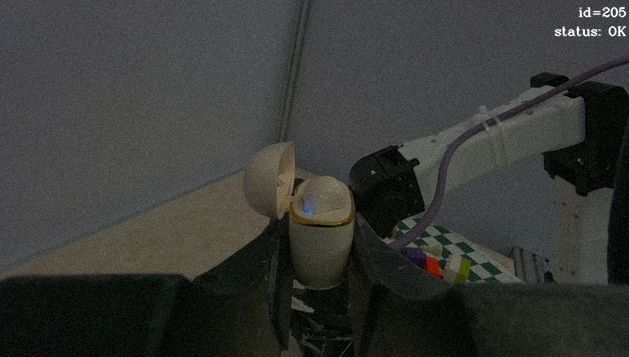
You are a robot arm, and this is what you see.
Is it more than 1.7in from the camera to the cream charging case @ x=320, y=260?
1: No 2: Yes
2: Yes
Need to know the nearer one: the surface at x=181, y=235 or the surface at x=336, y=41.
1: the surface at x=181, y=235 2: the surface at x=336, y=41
1: the surface at x=181, y=235
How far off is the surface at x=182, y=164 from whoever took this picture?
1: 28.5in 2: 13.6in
1: 28.5in
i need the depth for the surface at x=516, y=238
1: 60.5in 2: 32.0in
2: 32.0in
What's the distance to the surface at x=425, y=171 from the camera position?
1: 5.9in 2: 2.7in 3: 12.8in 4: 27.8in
3: 12.8in
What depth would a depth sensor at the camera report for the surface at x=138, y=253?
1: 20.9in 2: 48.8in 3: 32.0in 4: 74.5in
1: 20.9in
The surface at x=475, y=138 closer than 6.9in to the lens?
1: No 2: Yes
1: No
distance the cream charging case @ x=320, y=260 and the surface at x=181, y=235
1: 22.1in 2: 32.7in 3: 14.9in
1: 22.1in
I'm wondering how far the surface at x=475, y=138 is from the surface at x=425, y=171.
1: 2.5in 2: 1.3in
1: 2.5in
